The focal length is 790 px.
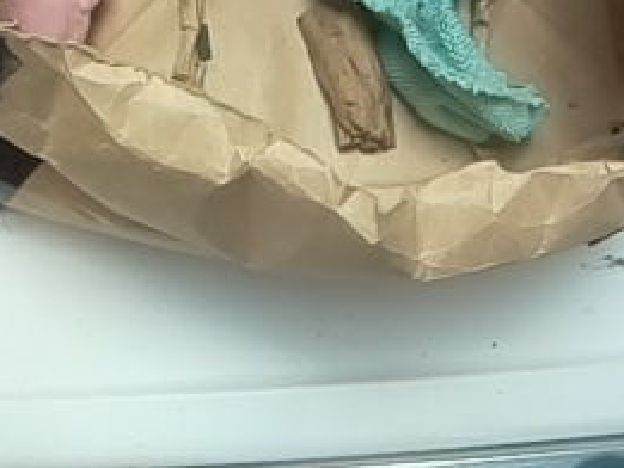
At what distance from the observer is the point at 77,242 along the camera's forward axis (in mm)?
284

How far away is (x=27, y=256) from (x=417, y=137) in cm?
15.1

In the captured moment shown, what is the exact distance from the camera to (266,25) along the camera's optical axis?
30.1cm

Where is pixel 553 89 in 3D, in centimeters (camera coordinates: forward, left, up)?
(30.4, -9.0, 5.4)

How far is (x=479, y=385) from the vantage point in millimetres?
290

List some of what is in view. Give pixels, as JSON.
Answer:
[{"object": "brown paper basin", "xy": [288, 182]}]

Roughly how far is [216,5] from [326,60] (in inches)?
1.88

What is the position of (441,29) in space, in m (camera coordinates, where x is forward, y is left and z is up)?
(0.275, -0.044, 0.069)

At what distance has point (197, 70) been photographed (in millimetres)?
293

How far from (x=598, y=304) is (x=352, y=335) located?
0.299ft

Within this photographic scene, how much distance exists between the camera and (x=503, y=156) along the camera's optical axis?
0.299m

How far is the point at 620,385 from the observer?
294 mm

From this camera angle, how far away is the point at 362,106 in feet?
0.953

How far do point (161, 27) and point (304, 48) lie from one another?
0.180 feet

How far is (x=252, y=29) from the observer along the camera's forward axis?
0.985ft
